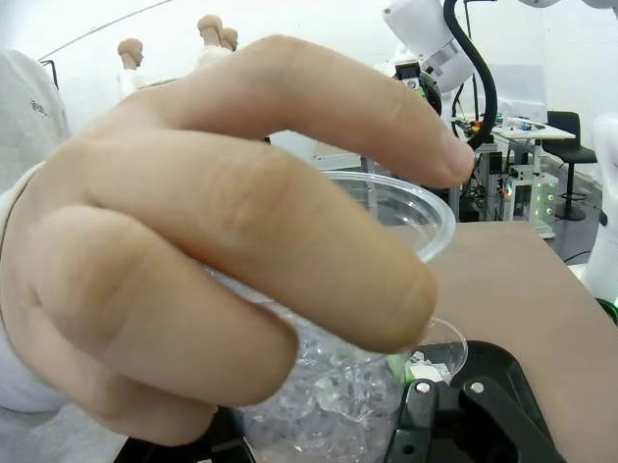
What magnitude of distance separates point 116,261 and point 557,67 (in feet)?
15.434

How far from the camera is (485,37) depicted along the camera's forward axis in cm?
328.2

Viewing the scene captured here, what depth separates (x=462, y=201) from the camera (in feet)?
7.977

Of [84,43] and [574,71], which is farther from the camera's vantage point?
[84,43]

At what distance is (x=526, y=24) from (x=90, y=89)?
529.8cm

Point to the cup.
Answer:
(330, 389)

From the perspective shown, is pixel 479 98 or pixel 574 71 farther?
pixel 574 71

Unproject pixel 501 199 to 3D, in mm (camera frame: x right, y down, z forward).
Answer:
(1405, -249, 2324)

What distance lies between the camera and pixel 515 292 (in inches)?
19.63

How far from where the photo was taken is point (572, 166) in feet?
8.684

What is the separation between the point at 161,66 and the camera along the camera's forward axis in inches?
136.61

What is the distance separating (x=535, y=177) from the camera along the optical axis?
2190 millimetres

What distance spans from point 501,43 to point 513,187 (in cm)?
229.4

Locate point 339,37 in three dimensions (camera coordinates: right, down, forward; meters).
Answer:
(0.311, -2.037, 3.337)

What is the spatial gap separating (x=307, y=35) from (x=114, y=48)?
2259mm

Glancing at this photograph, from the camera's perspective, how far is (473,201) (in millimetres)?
2412

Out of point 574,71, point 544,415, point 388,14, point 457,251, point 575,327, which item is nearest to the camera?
point 544,415

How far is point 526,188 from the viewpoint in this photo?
224.6 cm
